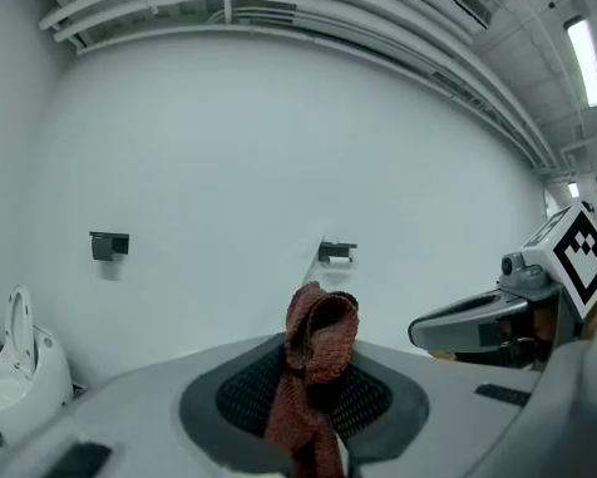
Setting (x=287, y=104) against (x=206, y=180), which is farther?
(x=287, y=104)

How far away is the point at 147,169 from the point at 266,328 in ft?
3.31

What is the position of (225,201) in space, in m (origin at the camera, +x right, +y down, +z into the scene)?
(-0.350, -0.181, 0.861)

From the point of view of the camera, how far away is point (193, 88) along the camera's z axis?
2.733 feet

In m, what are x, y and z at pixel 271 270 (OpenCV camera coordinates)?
(-0.130, 0.151, 0.896)

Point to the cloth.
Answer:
(319, 350)

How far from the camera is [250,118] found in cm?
89.6

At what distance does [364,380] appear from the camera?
0.06 meters

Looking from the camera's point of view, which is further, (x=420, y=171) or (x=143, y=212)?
(x=420, y=171)

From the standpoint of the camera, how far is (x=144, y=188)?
0.78m

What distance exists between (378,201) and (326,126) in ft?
1.71

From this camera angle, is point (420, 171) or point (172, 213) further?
point (420, 171)

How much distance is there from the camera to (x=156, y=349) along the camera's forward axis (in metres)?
0.75

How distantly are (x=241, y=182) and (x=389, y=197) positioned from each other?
834 millimetres

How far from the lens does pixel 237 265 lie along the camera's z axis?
0.86 meters

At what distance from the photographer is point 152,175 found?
2.580 feet

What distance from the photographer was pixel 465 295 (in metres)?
1.20

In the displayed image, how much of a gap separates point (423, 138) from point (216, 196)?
143.4 cm
